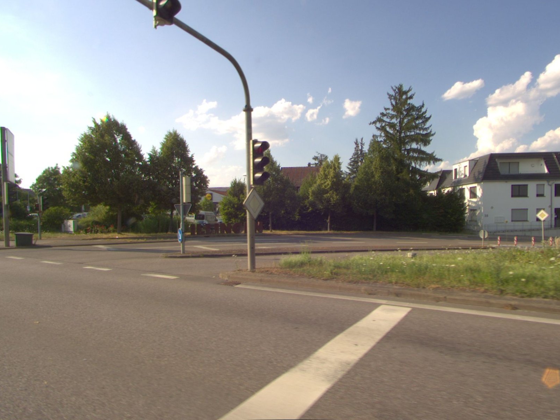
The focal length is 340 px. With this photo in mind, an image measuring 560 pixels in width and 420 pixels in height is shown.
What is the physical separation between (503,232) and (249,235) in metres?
31.1

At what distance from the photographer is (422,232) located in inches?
1538

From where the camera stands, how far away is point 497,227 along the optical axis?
139 feet

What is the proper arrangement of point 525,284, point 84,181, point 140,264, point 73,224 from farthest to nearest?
point 73,224 > point 84,181 > point 140,264 > point 525,284

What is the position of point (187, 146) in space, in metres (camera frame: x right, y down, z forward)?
(-8.77, -5.81, 33.16)

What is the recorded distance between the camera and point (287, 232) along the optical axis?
36467 millimetres

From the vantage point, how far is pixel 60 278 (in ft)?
30.4

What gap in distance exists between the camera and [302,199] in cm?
3542

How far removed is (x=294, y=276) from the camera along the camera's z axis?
8004 mm

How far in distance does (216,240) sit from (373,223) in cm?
2106

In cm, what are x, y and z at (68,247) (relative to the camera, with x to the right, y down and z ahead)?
(-1151, 198, 1899)

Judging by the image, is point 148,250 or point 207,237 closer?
point 148,250

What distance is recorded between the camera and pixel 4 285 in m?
8.29

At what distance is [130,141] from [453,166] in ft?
148

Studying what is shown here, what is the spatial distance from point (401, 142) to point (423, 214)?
9.20 meters

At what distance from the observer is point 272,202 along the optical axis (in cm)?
3416

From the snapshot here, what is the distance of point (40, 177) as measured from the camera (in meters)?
47.1

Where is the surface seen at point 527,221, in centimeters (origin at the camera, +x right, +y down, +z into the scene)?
(3083, 134, 4198)

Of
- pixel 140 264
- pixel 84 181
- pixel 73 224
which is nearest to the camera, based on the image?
pixel 140 264

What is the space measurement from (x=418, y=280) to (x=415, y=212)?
36656mm

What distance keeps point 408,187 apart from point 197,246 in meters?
27.6

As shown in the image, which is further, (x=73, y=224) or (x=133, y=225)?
(x=133, y=225)

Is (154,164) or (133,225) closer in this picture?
(154,164)
